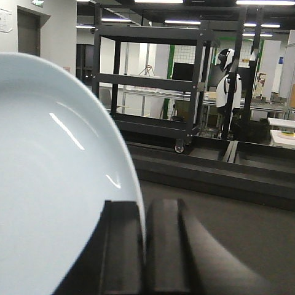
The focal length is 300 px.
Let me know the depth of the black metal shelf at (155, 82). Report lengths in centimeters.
I'd say 173.4 cm.
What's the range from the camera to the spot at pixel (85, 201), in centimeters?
Somewhere near 15.7 cm.
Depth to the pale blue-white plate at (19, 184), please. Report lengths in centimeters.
Approximately 16.5 cm.
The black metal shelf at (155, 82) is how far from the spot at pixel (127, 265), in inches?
Approximately 67.1 in.
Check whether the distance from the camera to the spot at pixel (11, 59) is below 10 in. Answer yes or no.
Yes.
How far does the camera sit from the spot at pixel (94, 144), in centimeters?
That's 15.7 cm.
